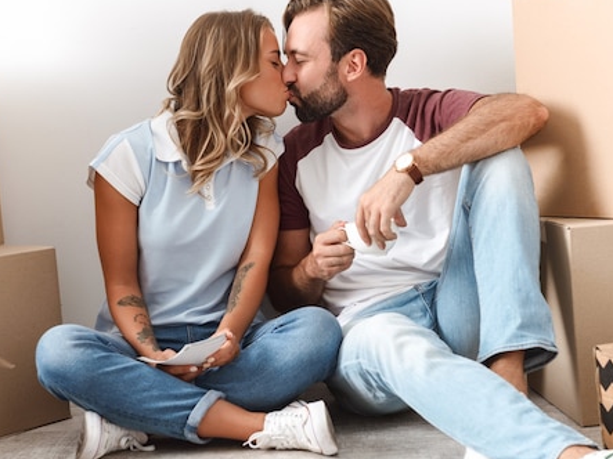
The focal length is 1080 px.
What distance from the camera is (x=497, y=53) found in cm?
226

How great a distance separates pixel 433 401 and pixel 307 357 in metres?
0.32

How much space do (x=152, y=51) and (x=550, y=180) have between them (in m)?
0.86

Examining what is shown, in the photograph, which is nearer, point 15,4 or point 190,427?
point 190,427

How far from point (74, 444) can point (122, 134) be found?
1.82ft

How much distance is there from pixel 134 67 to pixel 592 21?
95cm

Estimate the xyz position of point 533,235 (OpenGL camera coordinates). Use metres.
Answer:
(0.37, -0.01, -1.74)

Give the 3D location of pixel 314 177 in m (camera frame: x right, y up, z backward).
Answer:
(0.02, 0.10, -2.01)

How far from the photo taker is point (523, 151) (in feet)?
6.77

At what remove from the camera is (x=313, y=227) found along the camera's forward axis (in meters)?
2.03

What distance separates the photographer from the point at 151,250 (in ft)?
6.26

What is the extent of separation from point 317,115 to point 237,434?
606 millimetres

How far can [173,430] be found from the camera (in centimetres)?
176

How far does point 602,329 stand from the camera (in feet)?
5.89

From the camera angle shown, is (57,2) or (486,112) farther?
(57,2)

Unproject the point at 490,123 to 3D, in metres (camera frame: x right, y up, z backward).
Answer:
(0.31, 0.18, -1.82)

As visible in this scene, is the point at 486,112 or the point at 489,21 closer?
the point at 486,112

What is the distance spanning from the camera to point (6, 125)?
7.47 feet

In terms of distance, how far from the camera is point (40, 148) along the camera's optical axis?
7.48 feet

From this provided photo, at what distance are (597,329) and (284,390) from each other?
536 mm

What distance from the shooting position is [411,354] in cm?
160
